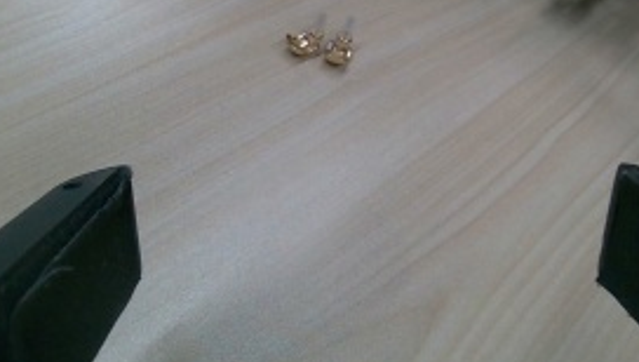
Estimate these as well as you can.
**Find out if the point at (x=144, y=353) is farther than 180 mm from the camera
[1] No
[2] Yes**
[1] No

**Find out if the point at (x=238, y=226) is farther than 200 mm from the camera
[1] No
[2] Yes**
[1] No

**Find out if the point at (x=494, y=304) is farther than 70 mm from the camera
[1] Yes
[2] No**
[1] Yes

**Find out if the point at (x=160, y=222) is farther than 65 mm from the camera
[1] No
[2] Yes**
[2] Yes

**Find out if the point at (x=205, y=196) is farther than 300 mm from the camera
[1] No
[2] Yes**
[1] No

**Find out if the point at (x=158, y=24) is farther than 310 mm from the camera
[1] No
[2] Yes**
[1] No

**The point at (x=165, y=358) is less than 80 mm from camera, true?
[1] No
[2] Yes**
[1] No

